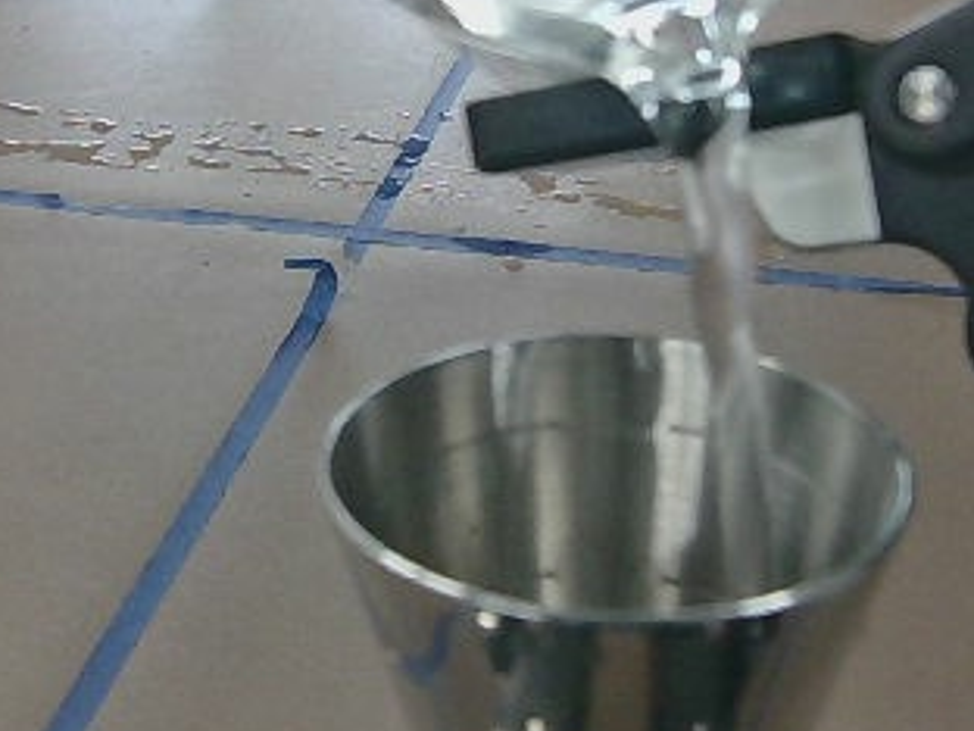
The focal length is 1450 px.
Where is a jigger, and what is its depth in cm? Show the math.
Pixel: (613, 710)
Endpoints: (376, 627), (850, 627)
Span in pixels = 850 - 376 = 474 px
Actual span: about 5.1 cm
Depth = focal length * actual span / span in pixels = 1450 * 5.1 / 474 = 15.6 cm
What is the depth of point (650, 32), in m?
0.128
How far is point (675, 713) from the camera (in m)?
0.148
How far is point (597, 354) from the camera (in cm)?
19.3
